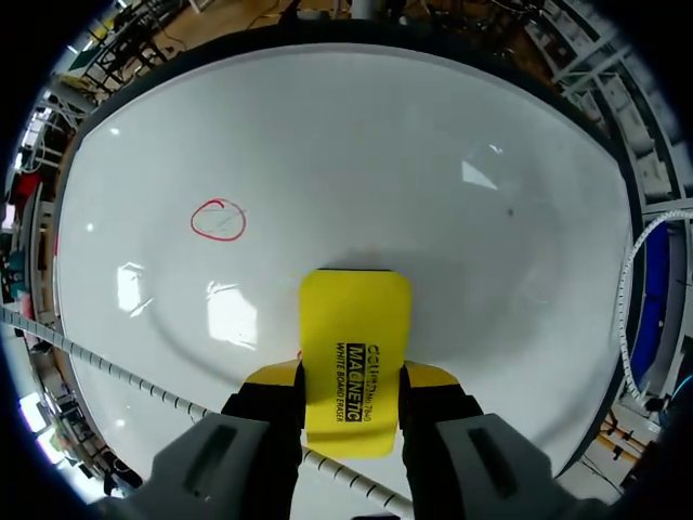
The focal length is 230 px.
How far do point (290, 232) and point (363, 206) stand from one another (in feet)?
0.138

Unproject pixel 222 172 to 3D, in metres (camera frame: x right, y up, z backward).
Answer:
(-0.082, 0.059, -0.120)

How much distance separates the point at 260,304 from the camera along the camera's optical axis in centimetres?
12.2

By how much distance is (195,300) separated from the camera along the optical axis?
12.1 cm

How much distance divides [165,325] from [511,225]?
25.2cm

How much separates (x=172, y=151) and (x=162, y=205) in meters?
0.044

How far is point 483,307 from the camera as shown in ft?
0.409

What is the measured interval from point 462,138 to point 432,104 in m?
0.032

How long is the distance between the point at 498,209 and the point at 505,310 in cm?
6.6

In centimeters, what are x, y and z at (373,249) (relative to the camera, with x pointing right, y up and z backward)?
(1.1, 0.8, -12.2)

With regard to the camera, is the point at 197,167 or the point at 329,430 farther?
the point at 197,167

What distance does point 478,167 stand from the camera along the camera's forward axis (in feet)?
0.402

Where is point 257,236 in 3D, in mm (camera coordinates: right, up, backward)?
(-54, 16, -121)

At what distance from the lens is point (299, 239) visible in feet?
0.399

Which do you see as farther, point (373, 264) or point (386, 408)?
point (373, 264)

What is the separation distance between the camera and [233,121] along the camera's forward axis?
0.390ft

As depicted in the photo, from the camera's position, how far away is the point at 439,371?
85 millimetres

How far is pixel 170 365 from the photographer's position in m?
0.120

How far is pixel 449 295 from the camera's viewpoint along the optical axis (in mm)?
124

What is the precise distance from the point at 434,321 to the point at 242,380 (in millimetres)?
127

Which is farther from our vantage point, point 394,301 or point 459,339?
point 459,339
